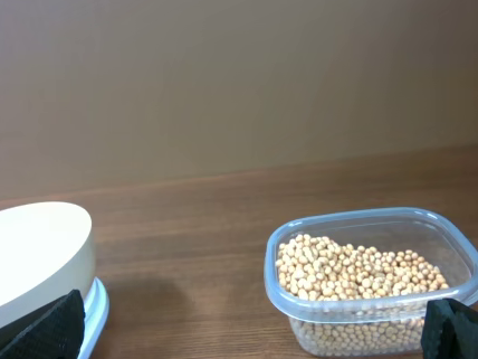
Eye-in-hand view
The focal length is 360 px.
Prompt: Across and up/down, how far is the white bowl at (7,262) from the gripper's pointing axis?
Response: Left 26.0 centimeters and down 15.6 centimeters.

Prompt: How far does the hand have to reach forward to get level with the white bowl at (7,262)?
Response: Roughly 22.5 centimeters.

